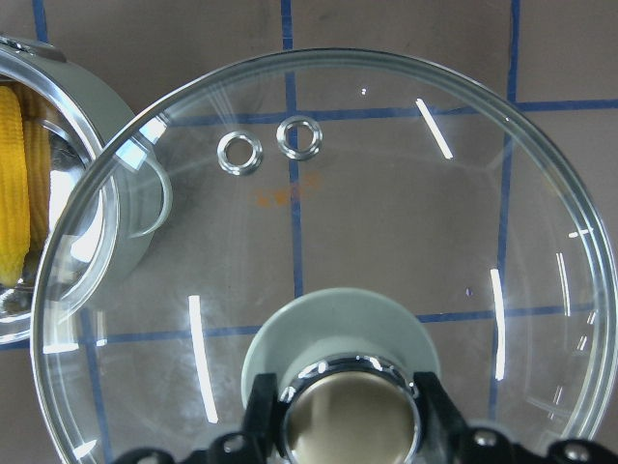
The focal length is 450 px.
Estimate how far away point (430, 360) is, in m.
0.155
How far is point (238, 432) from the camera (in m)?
0.114
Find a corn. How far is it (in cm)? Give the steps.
Location: (14, 174)
Edges: (14, 95), (14, 283)
Size in the image = 283 − 95 = 188 px
Real size ≈ 17.3 cm
Distance = focal length × real size / size in the image = 450 × 17.3 / 188 = 41.4 cm
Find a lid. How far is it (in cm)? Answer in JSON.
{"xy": [321, 169], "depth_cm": 48.7}
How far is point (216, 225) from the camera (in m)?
0.455
